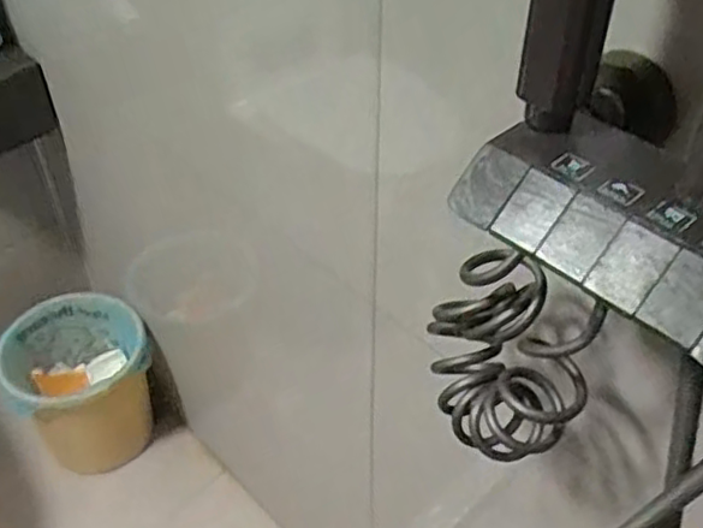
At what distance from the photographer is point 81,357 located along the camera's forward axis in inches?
58.59

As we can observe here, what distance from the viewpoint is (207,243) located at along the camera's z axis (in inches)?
59.82

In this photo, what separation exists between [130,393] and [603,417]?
1167 millimetres

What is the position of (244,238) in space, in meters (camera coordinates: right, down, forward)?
(-0.213, -0.050, 1.507)

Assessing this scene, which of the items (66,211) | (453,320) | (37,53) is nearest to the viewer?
(453,320)

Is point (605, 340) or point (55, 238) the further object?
point (55, 238)

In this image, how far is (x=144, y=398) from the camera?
1.543 metres

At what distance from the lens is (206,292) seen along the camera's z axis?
1569 millimetres

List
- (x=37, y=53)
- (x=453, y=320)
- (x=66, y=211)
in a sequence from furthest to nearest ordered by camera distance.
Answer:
1. (x=66, y=211)
2. (x=37, y=53)
3. (x=453, y=320)

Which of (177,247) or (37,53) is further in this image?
(177,247)

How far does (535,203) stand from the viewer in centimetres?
35.3

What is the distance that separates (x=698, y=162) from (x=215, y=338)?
4.221ft

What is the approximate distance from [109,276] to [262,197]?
1.233 ft

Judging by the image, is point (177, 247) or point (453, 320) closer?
point (453, 320)

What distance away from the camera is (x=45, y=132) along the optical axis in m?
1.199

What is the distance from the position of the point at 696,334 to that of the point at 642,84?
0.162 metres

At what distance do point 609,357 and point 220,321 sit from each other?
1.073 m

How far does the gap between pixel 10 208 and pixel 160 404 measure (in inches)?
18.89

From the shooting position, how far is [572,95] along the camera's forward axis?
37.3 centimetres

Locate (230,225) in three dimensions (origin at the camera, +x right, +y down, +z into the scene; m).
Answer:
(-0.242, -0.077, 1.507)

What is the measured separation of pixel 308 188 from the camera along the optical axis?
1.482m

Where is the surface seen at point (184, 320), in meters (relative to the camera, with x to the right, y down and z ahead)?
(-0.348, 0.118, 1.572)

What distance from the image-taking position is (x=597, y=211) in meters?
0.339
